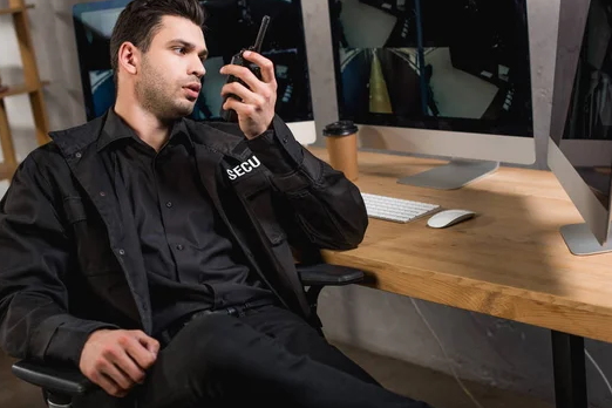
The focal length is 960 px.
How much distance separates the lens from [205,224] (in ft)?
6.94

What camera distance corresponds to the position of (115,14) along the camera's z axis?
2814mm

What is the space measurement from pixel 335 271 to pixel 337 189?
18cm

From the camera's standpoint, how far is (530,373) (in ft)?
9.28

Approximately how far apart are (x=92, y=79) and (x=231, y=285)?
107 cm

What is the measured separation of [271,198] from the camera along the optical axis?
2.11 metres

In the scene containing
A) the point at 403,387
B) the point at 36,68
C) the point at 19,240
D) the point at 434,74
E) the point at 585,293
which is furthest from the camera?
the point at 36,68

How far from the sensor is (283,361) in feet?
5.28

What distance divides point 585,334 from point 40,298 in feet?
3.41

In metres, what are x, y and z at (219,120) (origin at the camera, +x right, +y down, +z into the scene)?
(-0.24, -0.24, 2.73)

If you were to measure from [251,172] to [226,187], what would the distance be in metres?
0.07

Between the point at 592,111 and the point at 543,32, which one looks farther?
the point at 543,32

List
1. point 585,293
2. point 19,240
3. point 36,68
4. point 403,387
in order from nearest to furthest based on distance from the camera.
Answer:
point 585,293
point 19,240
point 403,387
point 36,68

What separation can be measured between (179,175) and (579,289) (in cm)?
92

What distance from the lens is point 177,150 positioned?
2160 millimetres

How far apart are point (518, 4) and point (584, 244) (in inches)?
23.7

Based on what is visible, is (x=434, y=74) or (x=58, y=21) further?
(x=58, y=21)

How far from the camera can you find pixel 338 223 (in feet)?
6.66

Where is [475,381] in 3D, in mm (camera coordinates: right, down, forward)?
(525, 550, 2987)

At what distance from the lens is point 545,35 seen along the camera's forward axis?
8.18ft

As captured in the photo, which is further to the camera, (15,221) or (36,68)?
(36,68)

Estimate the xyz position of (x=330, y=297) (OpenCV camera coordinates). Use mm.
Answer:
(85, 329, 3407)

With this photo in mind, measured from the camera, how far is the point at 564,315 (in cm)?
161
